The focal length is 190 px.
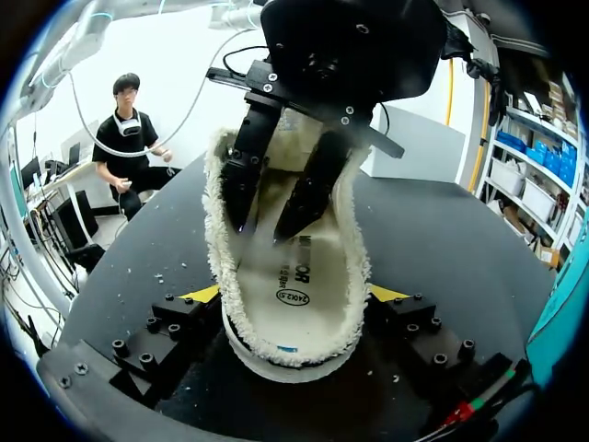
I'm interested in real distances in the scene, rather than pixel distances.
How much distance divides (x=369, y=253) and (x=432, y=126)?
0.333 meters

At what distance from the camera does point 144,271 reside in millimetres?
127

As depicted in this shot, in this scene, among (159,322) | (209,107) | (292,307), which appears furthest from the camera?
(209,107)

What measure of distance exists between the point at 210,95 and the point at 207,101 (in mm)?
52

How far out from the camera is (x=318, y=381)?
0.246 feet

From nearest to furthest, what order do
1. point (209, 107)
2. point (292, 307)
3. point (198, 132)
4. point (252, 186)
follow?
point (292, 307), point (252, 186), point (209, 107), point (198, 132)

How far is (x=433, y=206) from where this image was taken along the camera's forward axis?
0.835 feet

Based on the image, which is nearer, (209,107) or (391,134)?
(391,134)

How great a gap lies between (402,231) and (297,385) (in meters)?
0.185

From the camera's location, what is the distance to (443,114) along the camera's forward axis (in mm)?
929

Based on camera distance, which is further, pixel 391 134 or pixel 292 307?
pixel 391 134

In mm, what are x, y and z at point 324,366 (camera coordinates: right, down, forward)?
(12, 62, 64)

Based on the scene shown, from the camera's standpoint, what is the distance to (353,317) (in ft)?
0.241

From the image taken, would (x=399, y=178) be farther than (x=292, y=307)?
Yes

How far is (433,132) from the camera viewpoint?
11.84 inches

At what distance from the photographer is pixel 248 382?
0.238ft

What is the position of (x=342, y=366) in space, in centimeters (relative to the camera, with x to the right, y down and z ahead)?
(2.6, 8.2, 8.2)

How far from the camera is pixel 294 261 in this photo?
0.116 m

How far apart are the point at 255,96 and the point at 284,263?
0.101 meters

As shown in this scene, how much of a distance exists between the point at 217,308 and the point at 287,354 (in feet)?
0.151

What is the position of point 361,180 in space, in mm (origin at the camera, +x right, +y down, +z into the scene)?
(113, -65, 319)

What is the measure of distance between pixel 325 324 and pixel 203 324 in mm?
56

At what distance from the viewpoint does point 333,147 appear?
10.9 cm
